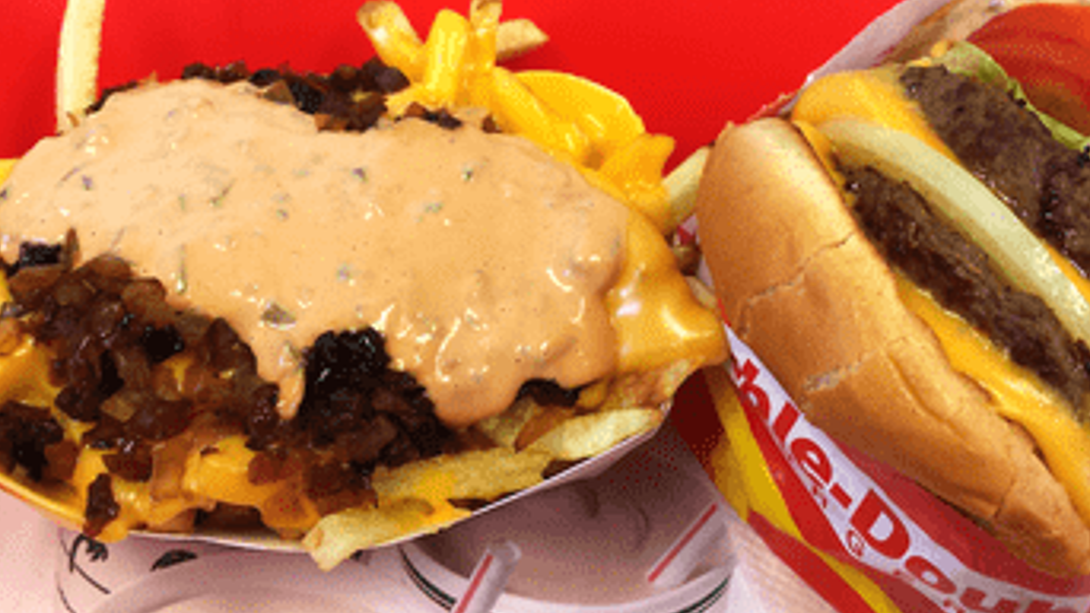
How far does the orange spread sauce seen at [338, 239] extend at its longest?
Roughly 12.4 centimeters.
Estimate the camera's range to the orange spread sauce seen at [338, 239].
Roughly 34.9 centimeters.
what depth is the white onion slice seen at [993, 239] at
Roughly 30.7 centimeters.
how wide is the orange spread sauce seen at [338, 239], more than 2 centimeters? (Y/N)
Y.
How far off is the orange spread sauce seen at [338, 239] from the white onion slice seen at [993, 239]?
Roughly 13.0 centimeters.
